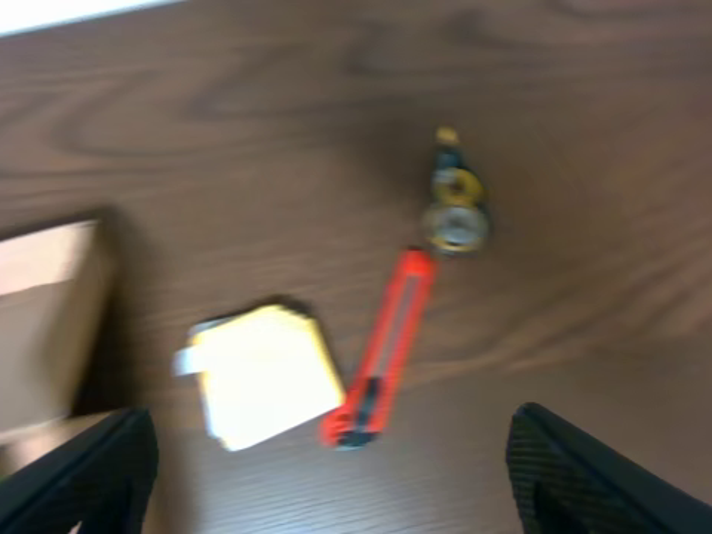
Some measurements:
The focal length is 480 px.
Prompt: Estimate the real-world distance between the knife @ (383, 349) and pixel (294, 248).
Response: approx. 9.9 centimetres

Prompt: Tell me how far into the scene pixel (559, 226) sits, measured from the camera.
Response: approx. 36.6 centimetres

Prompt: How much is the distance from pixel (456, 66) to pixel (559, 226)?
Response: approx. 15.1 centimetres

